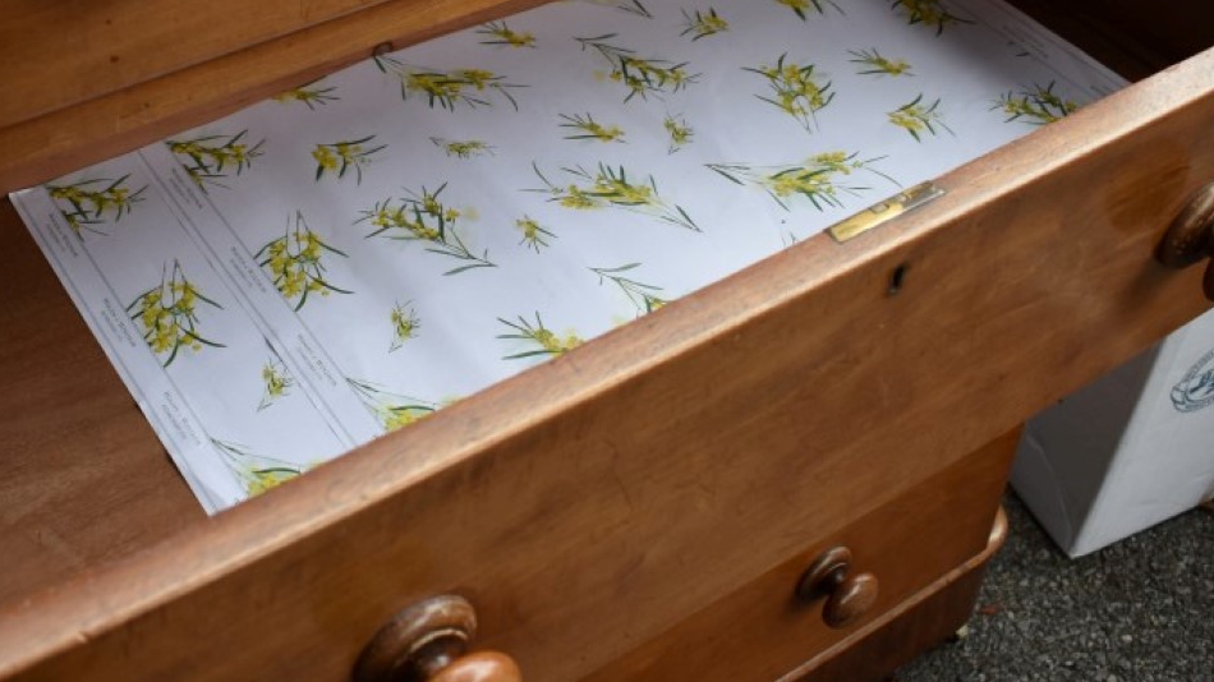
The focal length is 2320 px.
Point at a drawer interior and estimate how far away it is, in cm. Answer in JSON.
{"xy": [53, 466], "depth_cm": 114.3}
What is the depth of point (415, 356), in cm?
121.3
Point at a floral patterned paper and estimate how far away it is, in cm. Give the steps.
Position in the image: (527, 181)
Endpoints: (104, 339), (1015, 15)
Span in pixels = sqrt((1015 - 104)^2 + (339 - 15)^2) = 967 px
Real span ≈ 54.7 cm
Distance = focal length * real span / span in pixels = 2320 * 54.7 / 967 = 131.2 cm
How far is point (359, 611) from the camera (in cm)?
98.8
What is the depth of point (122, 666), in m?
0.927
